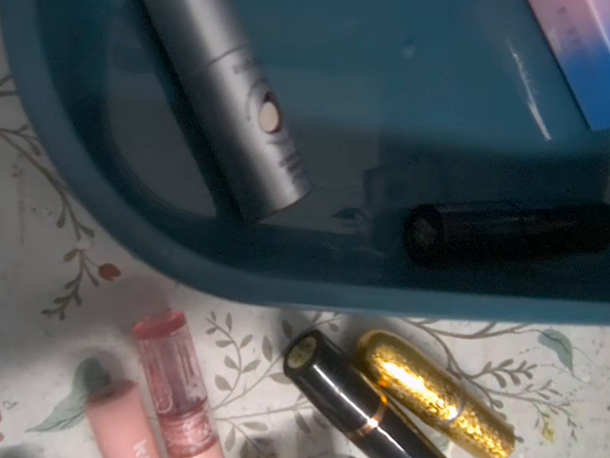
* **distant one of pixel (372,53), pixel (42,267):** pixel (372,53)
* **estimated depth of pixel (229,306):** 14.8 cm
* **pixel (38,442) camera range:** 11.8 cm
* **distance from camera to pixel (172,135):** 13.6 cm
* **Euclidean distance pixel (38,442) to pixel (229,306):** 7.3 cm
